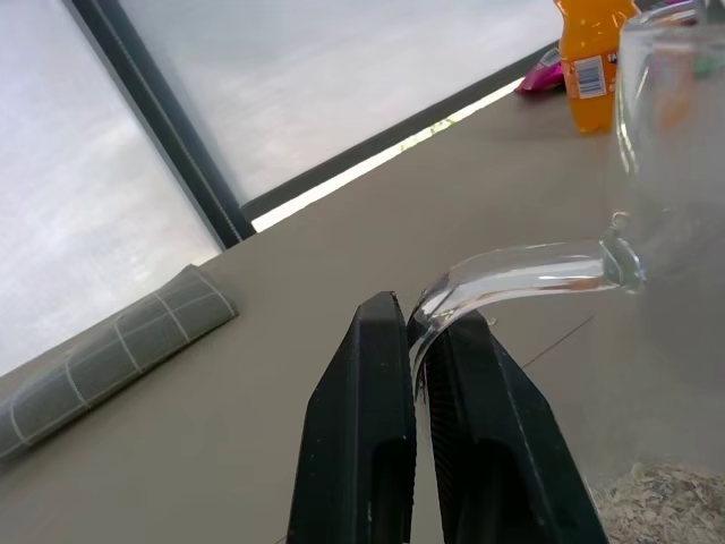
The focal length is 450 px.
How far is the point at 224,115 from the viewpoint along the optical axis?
66.1 centimetres

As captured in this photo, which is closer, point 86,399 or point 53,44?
point 86,399

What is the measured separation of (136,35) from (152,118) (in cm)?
10.8

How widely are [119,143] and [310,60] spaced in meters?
0.305

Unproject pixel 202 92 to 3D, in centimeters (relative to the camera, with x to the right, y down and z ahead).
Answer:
(-23.3, -26.1, 64.2)

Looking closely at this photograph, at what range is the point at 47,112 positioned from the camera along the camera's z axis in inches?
23.07

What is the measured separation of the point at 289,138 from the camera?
69.8cm

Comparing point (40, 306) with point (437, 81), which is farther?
point (437, 81)

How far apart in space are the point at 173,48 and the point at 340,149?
0.276 m

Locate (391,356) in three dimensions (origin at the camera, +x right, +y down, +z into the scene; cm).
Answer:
(0.4, 1.3, 7.0)

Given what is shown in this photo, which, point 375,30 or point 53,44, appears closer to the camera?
point 53,44

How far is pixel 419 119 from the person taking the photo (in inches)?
29.56

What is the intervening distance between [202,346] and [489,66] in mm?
703

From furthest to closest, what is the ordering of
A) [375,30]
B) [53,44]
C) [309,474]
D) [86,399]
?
[375,30]
[53,44]
[86,399]
[309,474]

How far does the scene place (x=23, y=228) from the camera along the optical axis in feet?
1.971

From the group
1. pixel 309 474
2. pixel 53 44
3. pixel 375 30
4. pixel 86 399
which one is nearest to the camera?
pixel 309 474

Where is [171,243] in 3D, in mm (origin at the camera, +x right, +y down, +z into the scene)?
(-294, -46, 684)

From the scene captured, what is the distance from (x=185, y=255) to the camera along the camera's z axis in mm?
696

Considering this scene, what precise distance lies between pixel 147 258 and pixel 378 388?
0.693 m

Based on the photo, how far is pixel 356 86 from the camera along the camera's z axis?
0.710m

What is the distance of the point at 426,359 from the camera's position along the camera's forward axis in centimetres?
7.9

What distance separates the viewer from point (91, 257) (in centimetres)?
64.0

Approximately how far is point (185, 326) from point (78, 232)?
402 mm
